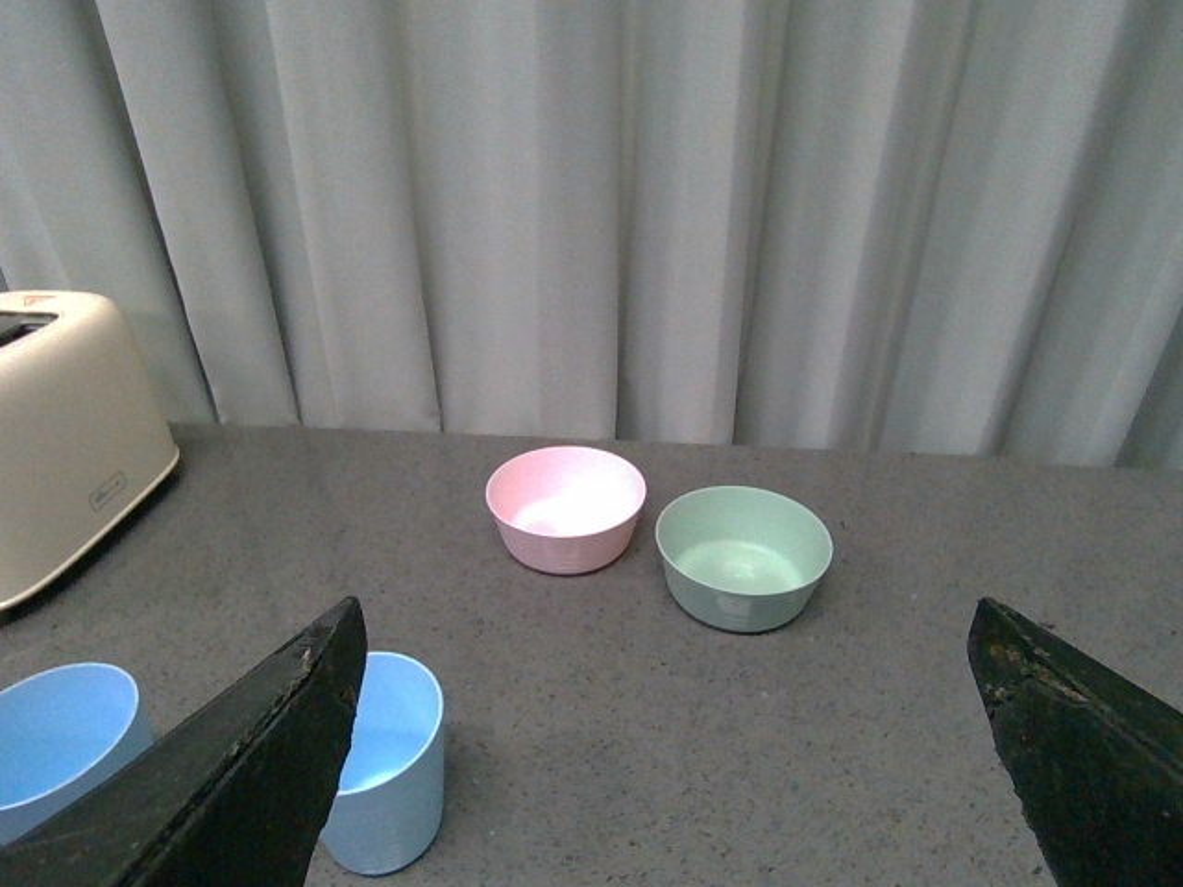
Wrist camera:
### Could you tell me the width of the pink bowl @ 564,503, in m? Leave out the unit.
0.112

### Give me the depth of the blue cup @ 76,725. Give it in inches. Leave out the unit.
14.1

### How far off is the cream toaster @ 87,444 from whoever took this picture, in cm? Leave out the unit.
53.8

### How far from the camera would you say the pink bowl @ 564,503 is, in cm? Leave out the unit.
60.7

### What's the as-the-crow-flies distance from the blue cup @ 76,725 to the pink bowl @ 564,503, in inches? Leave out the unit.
13.9

